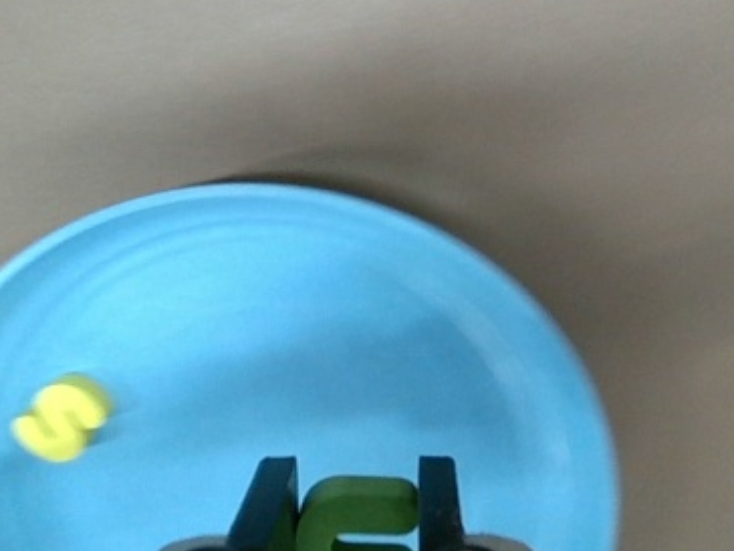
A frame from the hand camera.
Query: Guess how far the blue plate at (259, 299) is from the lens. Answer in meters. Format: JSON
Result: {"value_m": 0.222}
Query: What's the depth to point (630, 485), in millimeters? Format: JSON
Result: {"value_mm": 247}
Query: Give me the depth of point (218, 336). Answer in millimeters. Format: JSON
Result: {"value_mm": 226}
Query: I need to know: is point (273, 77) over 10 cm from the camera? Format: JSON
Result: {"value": true}
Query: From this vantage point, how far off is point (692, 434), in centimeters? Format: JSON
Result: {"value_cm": 24.1}
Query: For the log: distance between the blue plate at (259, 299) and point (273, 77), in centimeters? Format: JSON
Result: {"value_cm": 6.1}
